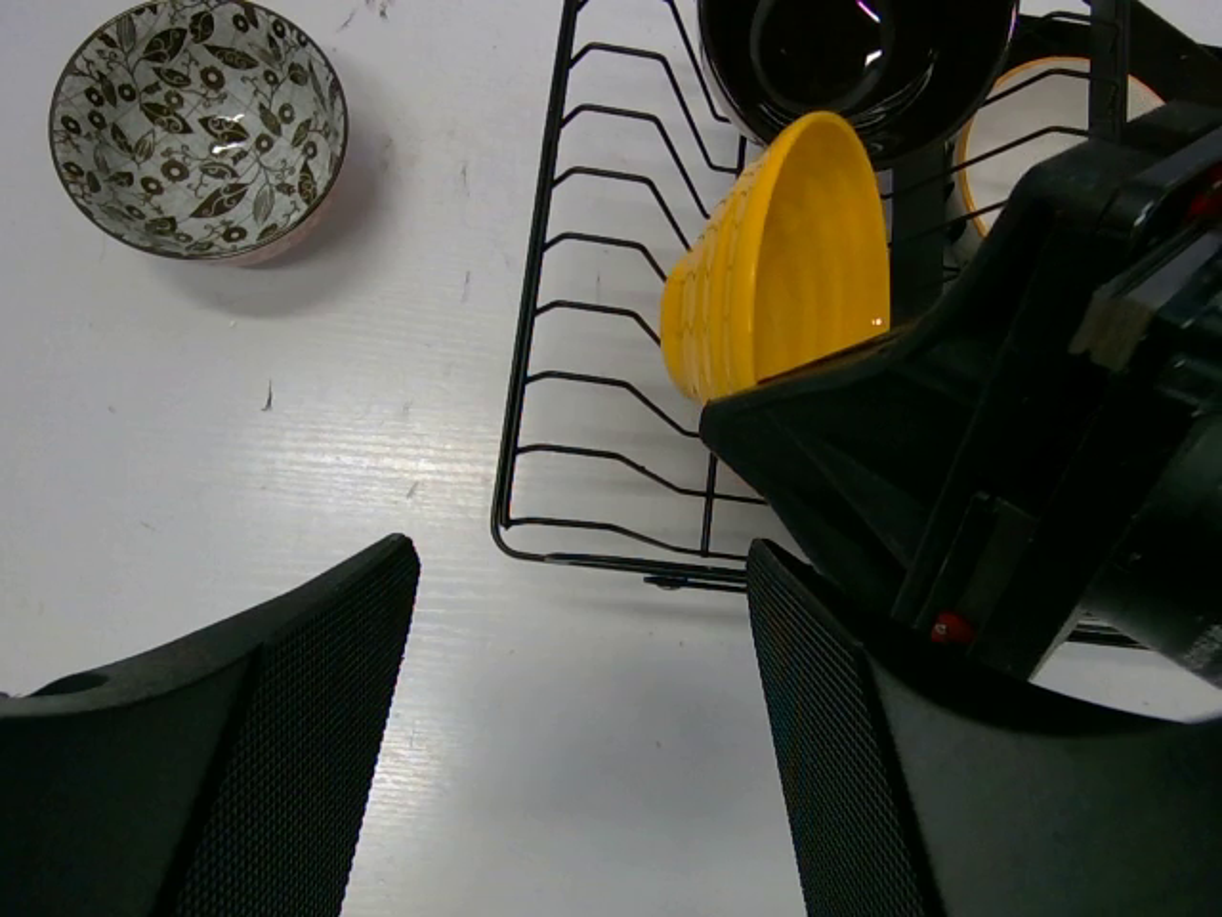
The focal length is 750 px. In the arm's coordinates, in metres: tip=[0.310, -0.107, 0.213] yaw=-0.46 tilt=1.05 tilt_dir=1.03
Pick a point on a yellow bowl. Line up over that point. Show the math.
Yellow bowl: at (783, 285)
Going straight down, the gripper lands at: (542, 572)
Error right in the picture ≈ 0.075 m
Error up in the picture ≈ 0.094 m
Picture right, in the arm's axes = (cos(yaw), sin(yaw)) = (cos(-0.46), sin(-0.46)) = (0.896, -0.444)
Picture up, in the arm's axes = (-sin(yaw), cos(yaw)) = (0.444, 0.896)
Move = error right × picture right + error up × picture up = 0.075 × (0.896, -0.444) + 0.094 × (0.444, 0.896) = (0.109, 0.051) m
Target = tip + move = (0.310, -0.107) + (0.109, 0.051) = (0.419, -0.056) m
Length of the move = √(0.109² + 0.051²) = 0.120 m
Lined up already (within 0.02 m)? 0.120 ≥ 0.02, so no
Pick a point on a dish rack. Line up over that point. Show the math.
Dish rack: at (638, 211)
Going straight down, the gripper lands at: (542, 572)
Error right in the picture ≈ 0.045 m
Error up in the picture ≈ 0.182 m
Picture right, in the arm's axes = (cos(yaw), sin(yaw)) = (cos(-0.46), sin(-0.46)) = (0.896, -0.444)
Picture up, in the arm's axes = (-sin(yaw), cos(yaw)) = (0.444, 0.896)
Move = error right × picture right + error up × picture up = 0.045 × (0.896, -0.444) + 0.182 × (0.444, 0.896) = (0.121, 0.143) m
Target = tip + move = (0.310, -0.107) + (0.121, 0.143) = (0.431, 0.036) m
Length of the move = √(0.121² + 0.143²) = 0.187 m
Lined up already (within 0.02 m)? 0.187 ≥ 0.02, so no
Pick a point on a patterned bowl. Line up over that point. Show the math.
Patterned bowl: at (201, 109)
Going straight down, the gripper lands at: (542, 572)
Error right in the picture ≈ -0.165 m
Error up in the picture ≈ 0.211 m
Picture right, in the arm's axes = (cos(yaw), sin(yaw)) = (cos(-0.46), sin(-0.46)) = (0.896, -0.444)
Picture up, in the arm's axes = (-sin(yaw), cos(yaw)) = (0.444, 0.896)
Move = error right × picture right + error up × picture up = -0.165 × (0.896, -0.444) + 0.211 × (0.444, 0.896) = (-0.054, 0.262) m
Target = tip + move = (0.310, -0.107) + (-0.054, 0.262) = (0.256, 0.155) m
Length of the move = √((-0.054)² + 0.262²) = 0.268 m
Lined up already (within 0.02 m)? 0.268 ≥ 0.02, so no
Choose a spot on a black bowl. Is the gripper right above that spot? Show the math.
Black bowl: at (905, 67)
Going straight down, the gripper lands at: (542, 572)
Error right in the picture ≈ 0.134 m
Error up in the picture ≈ 0.194 m
Picture right, in the arm's axes = (cos(yaw), sin(yaw)) = (cos(-0.46), sin(-0.46)) = (0.896, -0.444)
Picture up, in the arm's axes = (-sin(yaw), cos(yaw)) = (0.444, 0.896)
Move = error right × picture right + error up × picture up = 0.134 × (0.896, -0.444) + 0.194 × (0.444, 0.896) = (0.206, 0.114) m
Target = tip + move = (0.310, -0.107) + (0.206, 0.114) = (0.516, 0.007) m
Length of the move = √(0.206² + 0.114²) = 0.235 m
Lined up (within 0.02 m)? 0.235 ≥ 0.02, so no
